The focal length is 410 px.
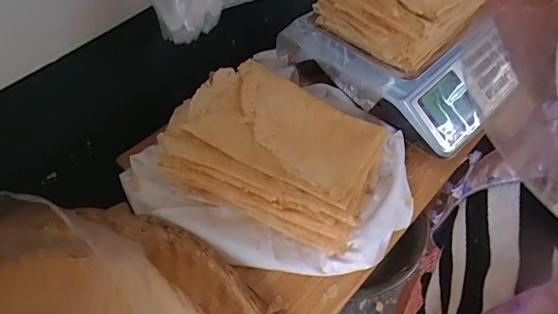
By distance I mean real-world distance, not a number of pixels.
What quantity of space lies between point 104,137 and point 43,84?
0.573 ft

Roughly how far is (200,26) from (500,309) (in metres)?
0.566

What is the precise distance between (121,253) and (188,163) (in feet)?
0.501

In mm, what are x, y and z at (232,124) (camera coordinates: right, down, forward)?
(-72, -50, 631)

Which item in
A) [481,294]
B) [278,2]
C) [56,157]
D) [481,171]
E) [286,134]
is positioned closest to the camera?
[481,294]

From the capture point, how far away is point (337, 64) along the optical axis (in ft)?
2.290

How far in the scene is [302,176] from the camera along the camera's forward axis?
1.928 ft

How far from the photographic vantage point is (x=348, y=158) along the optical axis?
0.621 meters

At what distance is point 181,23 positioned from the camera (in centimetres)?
61.5

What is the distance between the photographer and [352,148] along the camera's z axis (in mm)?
636

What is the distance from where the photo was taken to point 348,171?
1.967ft

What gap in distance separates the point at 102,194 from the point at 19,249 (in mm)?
218

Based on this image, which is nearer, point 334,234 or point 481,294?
point 481,294

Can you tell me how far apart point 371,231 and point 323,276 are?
95 millimetres

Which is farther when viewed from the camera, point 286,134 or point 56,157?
point 56,157

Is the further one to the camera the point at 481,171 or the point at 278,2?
the point at 278,2

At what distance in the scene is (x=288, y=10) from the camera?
3.308ft

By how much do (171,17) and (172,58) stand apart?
0.218 meters

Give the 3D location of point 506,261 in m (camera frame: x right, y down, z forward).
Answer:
(0.146, 0.067, 0.263)

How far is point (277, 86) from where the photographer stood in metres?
0.680

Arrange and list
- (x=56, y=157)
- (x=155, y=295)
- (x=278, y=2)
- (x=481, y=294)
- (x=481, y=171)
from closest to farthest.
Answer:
(x=481, y=294) → (x=481, y=171) → (x=155, y=295) → (x=56, y=157) → (x=278, y=2)

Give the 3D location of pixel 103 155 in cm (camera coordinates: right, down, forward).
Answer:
(-34.5, -0.4, 80.7)

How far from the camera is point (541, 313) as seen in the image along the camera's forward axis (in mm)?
202
